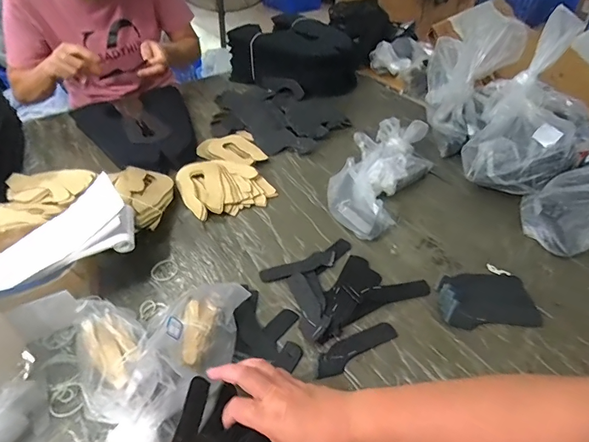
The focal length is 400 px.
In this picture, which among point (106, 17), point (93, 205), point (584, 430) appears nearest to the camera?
point (584, 430)

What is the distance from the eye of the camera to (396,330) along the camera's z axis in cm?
53.2

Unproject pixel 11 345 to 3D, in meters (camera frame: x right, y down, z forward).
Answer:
(-0.341, 0.149, 0.482)

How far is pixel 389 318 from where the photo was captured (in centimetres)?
54.5

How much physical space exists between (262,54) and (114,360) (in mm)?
832

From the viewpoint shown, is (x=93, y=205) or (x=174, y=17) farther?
(x=174, y=17)

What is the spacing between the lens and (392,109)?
3.267ft

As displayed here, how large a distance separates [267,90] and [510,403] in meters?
0.924

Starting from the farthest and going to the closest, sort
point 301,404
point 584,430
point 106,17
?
point 106,17 > point 301,404 > point 584,430

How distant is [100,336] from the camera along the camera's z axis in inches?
18.20

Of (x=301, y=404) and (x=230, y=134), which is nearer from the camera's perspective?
(x=301, y=404)

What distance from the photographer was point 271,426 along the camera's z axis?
1.223 feet

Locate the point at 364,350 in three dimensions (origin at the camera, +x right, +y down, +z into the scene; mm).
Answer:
(89, 165, 511)

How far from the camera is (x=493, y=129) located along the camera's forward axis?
2.292 ft

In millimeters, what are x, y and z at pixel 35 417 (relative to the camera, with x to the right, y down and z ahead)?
(-298, 226, 461)

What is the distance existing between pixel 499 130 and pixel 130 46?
35.13 inches

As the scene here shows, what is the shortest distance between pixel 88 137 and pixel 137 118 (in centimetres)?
11.6

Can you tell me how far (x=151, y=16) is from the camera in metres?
1.024

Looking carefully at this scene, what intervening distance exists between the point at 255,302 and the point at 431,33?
0.751 meters

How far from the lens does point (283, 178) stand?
79.9 centimetres

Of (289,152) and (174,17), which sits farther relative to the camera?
(174,17)

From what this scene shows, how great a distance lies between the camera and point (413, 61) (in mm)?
1120

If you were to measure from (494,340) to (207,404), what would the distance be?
0.363 metres
